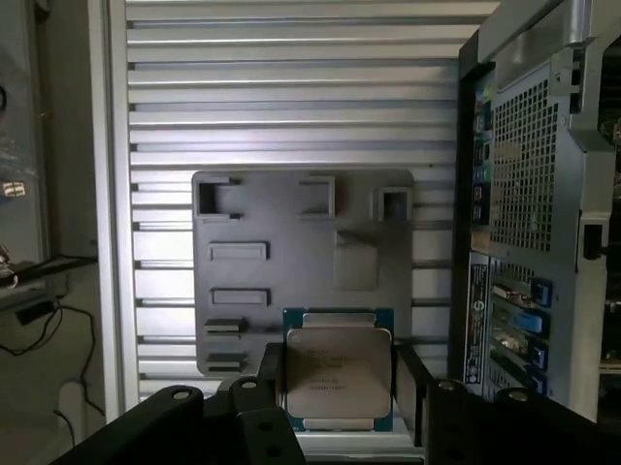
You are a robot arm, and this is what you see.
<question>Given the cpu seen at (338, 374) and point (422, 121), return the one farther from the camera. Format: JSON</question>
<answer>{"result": "point (422, 121)"}</answer>
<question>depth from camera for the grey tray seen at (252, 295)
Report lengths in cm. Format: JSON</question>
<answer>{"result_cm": 36.7}</answer>
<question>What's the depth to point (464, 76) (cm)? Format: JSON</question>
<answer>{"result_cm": 34.0}</answer>
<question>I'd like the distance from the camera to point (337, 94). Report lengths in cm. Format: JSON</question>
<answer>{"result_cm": 36.9}</answer>
